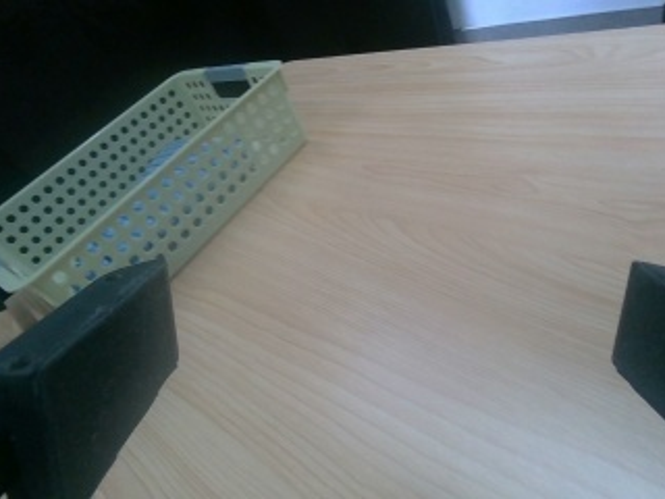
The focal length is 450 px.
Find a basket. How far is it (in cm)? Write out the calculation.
Pixel: (129, 198)
Opposite edges: (14, 294), (285, 91)
Span in the image = √((285 − 14)² + (294 − 91)²) = 339 px
True span ≈ 27.5 cm
Depth = focal length × true span ÷ span in the image = 450 × 27.5 ÷ 339 = 36.5 cm
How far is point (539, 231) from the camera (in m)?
0.273
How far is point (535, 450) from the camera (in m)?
0.192
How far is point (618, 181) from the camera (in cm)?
27.6
